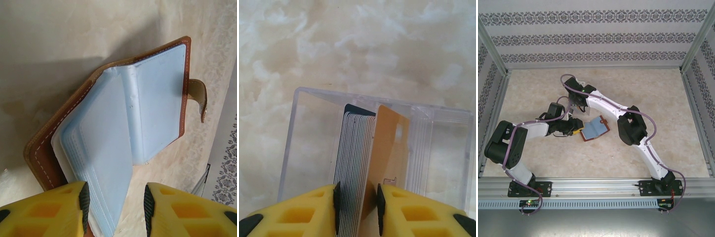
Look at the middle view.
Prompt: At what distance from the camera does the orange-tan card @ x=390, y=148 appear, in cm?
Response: ~10.8 centimeters.

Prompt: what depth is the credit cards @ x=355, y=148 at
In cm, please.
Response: ~9.2 centimeters.

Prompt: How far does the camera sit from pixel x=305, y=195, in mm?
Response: ~77 millimeters.

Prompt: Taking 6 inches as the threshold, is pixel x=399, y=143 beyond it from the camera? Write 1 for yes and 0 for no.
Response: 0

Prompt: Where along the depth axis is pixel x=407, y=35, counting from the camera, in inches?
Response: ~6.6 inches.

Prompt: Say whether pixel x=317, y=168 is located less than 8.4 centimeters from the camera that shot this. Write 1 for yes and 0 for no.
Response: 0

